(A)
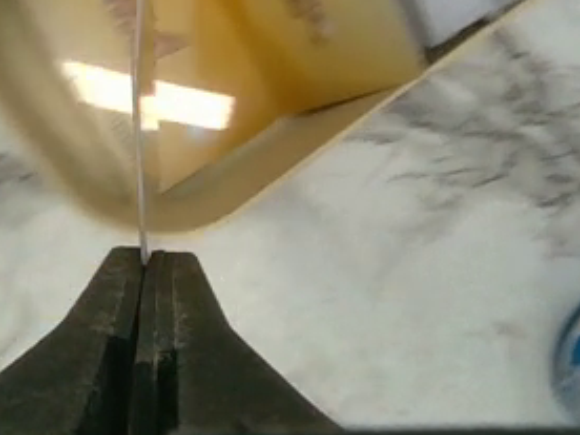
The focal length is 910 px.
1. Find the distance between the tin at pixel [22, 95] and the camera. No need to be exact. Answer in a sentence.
From the viewpoint of this photo, the tin at pixel [22, 95] is 11 inches away.
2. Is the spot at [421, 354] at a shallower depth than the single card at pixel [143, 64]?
no
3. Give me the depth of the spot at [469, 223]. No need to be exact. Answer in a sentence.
By my estimate, the spot at [469, 223] is 13 inches from the camera.
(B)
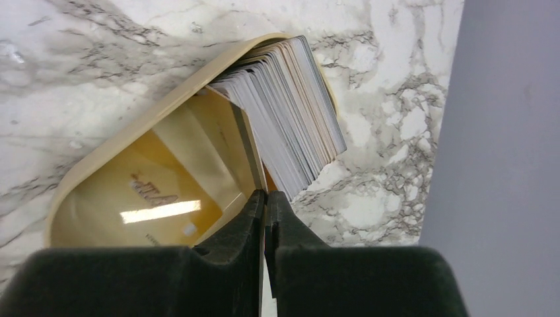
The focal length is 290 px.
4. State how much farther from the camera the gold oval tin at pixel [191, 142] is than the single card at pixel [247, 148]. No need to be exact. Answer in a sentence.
Subtracting the depth of the single card at pixel [247, 148] from that of the gold oval tin at pixel [191, 142] gives 1 inch.
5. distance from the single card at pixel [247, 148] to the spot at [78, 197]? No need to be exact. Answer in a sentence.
distance from the single card at pixel [247, 148] to the spot at [78, 197] is roughly 4 inches
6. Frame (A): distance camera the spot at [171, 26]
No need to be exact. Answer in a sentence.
Seen from the camera, the spot at [171, 26] lies at a depth of 11 inches.
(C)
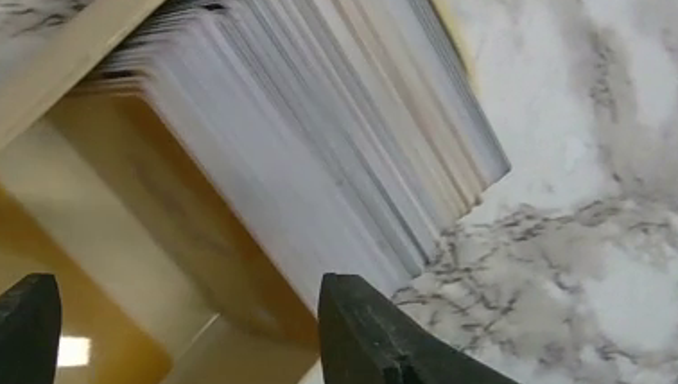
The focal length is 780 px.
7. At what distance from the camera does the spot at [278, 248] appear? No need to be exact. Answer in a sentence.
Seen from the camera, the spot at [278, 248] lies at a depth of 7 inches.
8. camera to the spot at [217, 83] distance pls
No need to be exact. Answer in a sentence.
The distance between the lens and the spot at [217, 83] is 6 inches.
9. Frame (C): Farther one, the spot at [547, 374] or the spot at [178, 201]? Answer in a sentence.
Measured from the camera, the farther of the spot at [547, 374] and the spot at [178, 201] is the spot at [547, 374].
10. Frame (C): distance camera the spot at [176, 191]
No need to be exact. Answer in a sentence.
In camera coordinates, the spot at [176, 191] has a depth of 7 inches.
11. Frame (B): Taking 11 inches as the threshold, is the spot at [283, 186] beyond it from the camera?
no
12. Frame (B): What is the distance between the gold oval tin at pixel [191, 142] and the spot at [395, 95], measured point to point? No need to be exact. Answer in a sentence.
The 3D distance between the gold oval tin at pixel [191, 142] and the spot at [395, 95] comes to 9 inches.
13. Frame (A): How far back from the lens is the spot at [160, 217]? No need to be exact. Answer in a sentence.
The distance from the camera to the spot at [160, 217] is 11 inches.
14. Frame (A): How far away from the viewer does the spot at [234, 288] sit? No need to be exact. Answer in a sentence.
In camera coordinates, the spot at [234, 288] has a depth of 12 inches.
